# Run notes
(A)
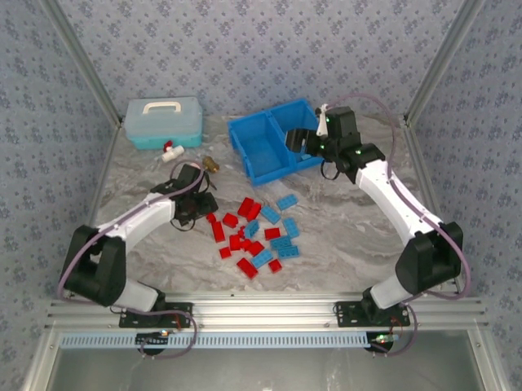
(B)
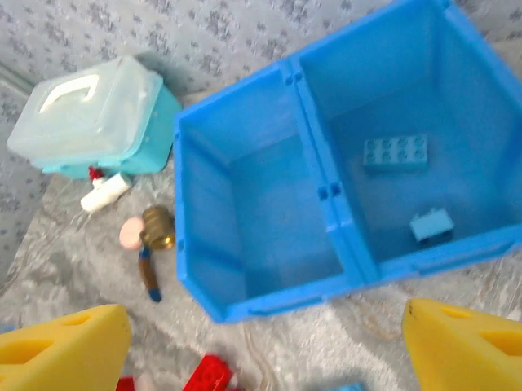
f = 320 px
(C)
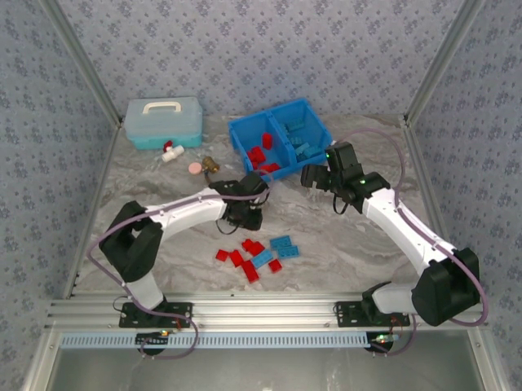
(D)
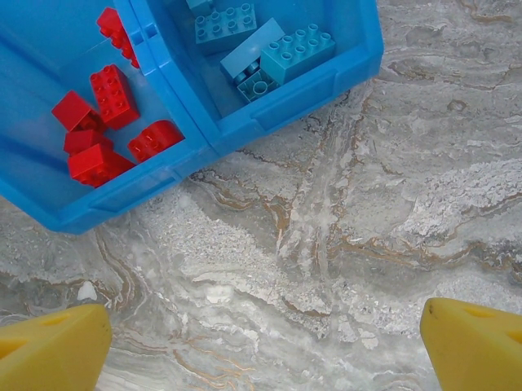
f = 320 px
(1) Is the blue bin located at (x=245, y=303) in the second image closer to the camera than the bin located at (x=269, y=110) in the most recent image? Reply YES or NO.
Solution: NO.
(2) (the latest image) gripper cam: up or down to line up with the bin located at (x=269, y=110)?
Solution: Up.
